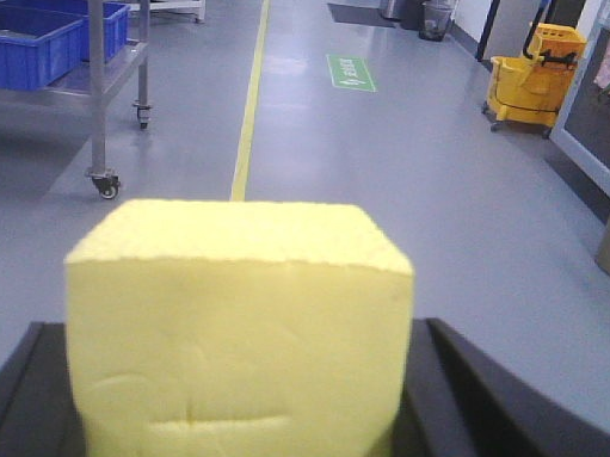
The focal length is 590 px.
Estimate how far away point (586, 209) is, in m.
2.35
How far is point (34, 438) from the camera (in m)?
0.08
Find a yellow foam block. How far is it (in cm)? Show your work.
Position in the image: (238, 351)
Endpoints: (67, 352), (407, 352)
Apparent span = 407 - 67 = 340 px
Actual span ≈ 5.0 cm
Distance = focal length * actual span / apparent span = 590 * 5.0 / 340 = 8.7 cm
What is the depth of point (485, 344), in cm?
160.8
